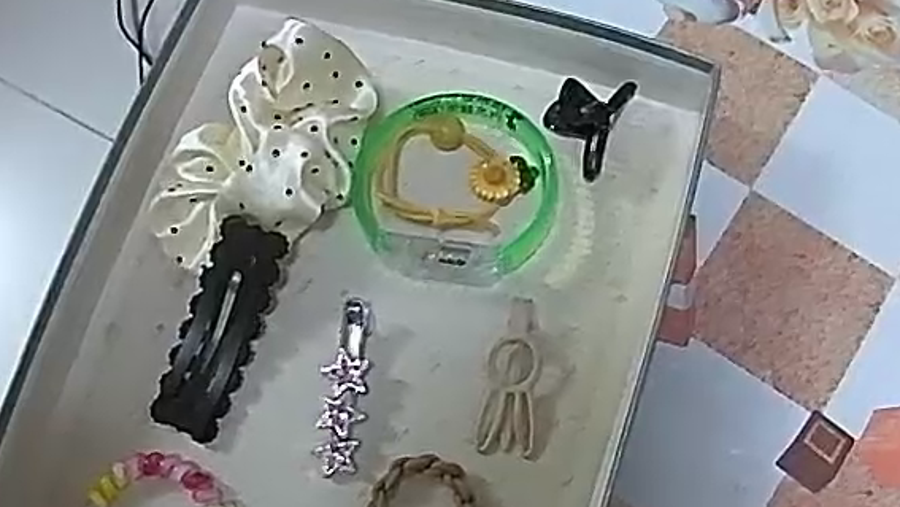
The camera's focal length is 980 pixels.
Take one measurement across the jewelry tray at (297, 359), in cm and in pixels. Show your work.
Actual span: about 21.7 cm
Endpoints: (57, 273), (613, 473)
Apparent span = sqrt((613 - 57)^2 + (473 - 273)^2) = 591 px
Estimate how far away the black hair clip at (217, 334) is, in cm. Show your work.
Actual span: about 7.9 cm
Endpoints: (180, 431), (261, 226)
Apparent span = sqrt((261 - 180)^2 + (431 - 226)^2) = 220 px
Depth = focal length * actual span / apparent span = 980 * 7.9 / 220 = 35.2 cm
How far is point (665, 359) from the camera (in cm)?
34.8
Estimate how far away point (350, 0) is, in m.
0.38
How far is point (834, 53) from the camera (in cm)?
37.5
